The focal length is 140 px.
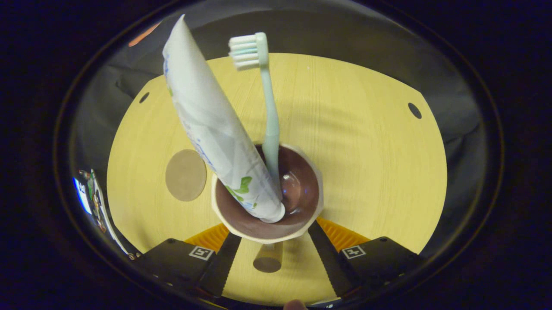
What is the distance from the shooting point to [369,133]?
0.196 meters

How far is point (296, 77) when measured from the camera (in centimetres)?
23.3

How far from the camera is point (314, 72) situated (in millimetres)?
238

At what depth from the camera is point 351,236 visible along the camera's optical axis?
8.5cm

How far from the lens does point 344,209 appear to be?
168mm

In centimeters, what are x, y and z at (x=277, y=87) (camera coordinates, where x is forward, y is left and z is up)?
(22.7, -0.1, 15.1)

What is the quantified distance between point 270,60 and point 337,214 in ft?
1.255

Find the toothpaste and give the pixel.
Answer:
(211, 121)

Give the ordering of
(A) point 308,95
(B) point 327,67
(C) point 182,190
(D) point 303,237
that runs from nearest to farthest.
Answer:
1. (D) point 303,237
2. (C) point 182,190
3. (A) point 308,95
4. (B) point 327,67

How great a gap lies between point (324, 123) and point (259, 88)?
0.140 m

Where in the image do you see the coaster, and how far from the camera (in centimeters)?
(186, 175), 19.0 centimeters

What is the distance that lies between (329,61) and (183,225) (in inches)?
20.47

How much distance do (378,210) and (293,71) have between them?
34.1 centimetres

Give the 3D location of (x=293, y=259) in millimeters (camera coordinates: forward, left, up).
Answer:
(152, -23, -171)

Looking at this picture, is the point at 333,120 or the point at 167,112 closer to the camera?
the point at 333,120

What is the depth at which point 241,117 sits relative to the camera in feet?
0.695

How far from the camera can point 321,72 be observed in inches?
9.34

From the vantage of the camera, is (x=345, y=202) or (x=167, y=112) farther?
(x=167, y=112)

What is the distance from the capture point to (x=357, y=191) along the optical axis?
174 mm

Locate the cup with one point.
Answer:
(300, 192)
